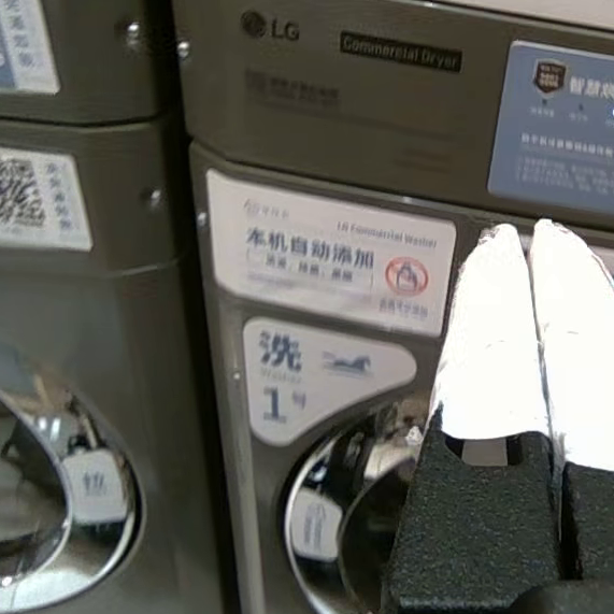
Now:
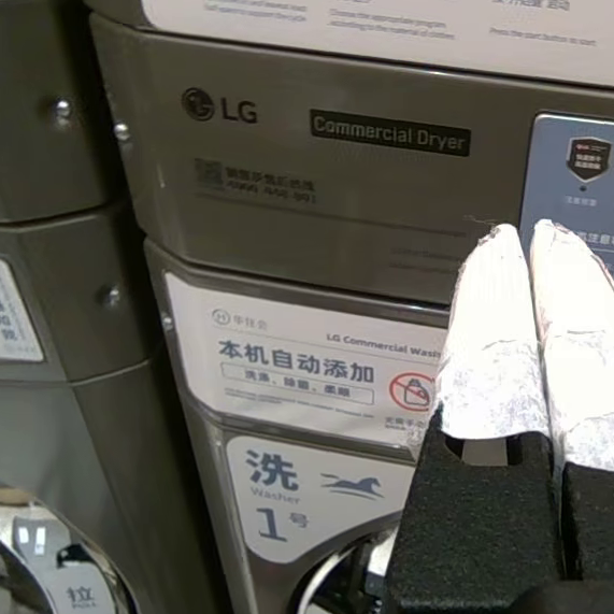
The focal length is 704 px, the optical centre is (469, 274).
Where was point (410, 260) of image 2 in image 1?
[409, 159]
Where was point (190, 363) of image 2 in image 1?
[220, 251]
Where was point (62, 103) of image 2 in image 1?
[134, 26]
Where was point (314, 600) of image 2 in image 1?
[306, 483]
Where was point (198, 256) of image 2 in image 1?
[238, 153]
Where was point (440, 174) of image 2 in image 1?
[437, 87]
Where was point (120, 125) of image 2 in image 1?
[183, 43]
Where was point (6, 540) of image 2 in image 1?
[31, 424]
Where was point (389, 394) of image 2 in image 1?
[385, 278]
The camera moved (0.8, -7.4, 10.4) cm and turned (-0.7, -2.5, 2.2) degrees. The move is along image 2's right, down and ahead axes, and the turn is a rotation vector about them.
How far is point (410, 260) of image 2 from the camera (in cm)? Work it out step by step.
Match in image 1: (409, 159)
Lens distortion: small
Corrected for the turn = (409, 159) rotated by (0.7, 2.5, -2.2) degrees = (435, 152)
Shift in y = 152 - 260 = -108 px
Pixels from centre = 152 - 274 = -122 px
Depth = (focal length × move down - pixels from centre × move ahead) / shift = (704 × (-7.4) - (-122) × 10.4) / (-108) = (-5209.6 - (-1268.8)) / (-108) = -3940.8 / (-108) = 36.5 cm
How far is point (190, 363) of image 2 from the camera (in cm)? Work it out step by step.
Match in image 1: (220, 251)
Lens distortion: small
Corrected for the turn = (220, 251) rotated by (0.7, 2.5, -2.2) degrees = (253, 252)
Shift in y = 252 - 363 = -111 px
Pixels from centre = 252 - 274 = -22 px
Depth = (focal length × move down - pixels from centre × move ahead) / shift = (704 × (-7.4) - (-22) × 10.4) / (-111) = (-5209.6 - (-228.8)) / (-111) = -4980.8 / (-111) = 44.9 cm
